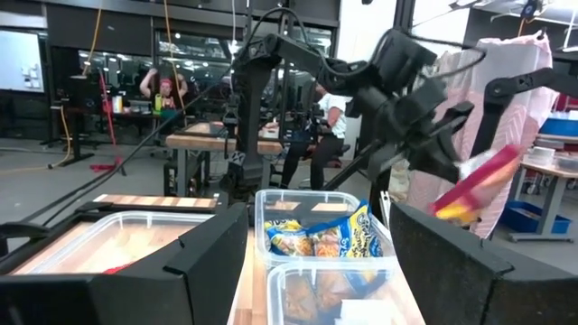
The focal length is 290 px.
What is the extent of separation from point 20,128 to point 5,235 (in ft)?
16.37

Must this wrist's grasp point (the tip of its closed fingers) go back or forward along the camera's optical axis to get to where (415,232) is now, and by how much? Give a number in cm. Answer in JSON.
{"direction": "back", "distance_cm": 2.3}

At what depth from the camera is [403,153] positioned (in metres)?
0.43

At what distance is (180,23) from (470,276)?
15.569 ft

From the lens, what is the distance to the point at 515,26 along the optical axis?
12.853ft

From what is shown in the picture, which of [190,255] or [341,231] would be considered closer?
[190,255]

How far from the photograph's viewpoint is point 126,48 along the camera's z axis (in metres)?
3.97

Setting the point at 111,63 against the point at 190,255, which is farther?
the point at 111,63

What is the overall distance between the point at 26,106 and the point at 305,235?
5269 mm

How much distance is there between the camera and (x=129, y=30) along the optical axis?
393.4 centimetres

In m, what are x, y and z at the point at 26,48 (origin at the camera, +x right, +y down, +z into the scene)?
(-3.397, -1.497, 3.699)

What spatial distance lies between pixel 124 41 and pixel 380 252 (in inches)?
183.60

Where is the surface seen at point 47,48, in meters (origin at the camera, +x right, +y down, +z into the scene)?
(-3.200, -1.530, 3.775)

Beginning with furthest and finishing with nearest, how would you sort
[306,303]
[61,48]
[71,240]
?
1. [61,48]
2. [71,240]
3. [306,303]

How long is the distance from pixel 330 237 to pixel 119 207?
1.905 feet

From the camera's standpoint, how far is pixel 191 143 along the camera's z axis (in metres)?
1.99

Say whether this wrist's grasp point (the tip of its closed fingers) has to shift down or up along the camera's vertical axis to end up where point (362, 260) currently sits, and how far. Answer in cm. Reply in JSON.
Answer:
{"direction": "down", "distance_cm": 9.3}

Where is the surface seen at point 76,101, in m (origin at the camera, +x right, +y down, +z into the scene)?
(-2.921, -0.862, 3.908)

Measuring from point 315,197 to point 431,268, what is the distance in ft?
1.66

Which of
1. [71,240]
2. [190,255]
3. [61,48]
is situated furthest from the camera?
[61,48]

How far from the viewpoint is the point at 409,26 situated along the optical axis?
0.71 m

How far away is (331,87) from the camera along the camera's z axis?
0.51 m

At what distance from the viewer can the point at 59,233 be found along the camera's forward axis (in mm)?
593

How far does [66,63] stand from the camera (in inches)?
151.26

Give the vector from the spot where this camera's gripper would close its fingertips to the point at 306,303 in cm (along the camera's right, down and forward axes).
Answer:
(0.7, 14.1, 22.6)

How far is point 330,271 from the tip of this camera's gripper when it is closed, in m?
0.25

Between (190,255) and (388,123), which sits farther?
(388,123)
